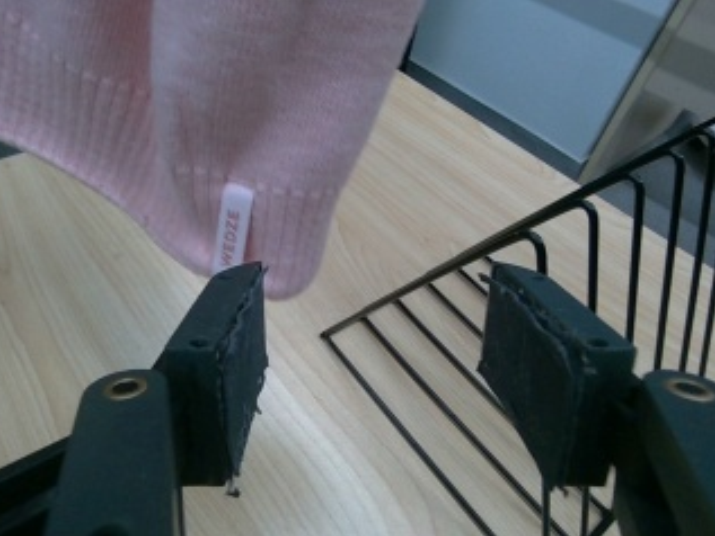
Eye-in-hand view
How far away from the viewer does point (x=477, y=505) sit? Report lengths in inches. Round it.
It's roughly 11 inches from the lens.

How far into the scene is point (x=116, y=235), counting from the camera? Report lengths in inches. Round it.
It's 15 inches away.

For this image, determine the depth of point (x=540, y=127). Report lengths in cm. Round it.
Somewhere near 151 centimeters.

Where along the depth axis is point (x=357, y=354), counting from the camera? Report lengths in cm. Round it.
Depth: 33 centimeters.

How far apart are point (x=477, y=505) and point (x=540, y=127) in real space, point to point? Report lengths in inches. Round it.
Looks like 57 inches.

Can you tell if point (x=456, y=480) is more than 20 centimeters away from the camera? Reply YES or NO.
YES.

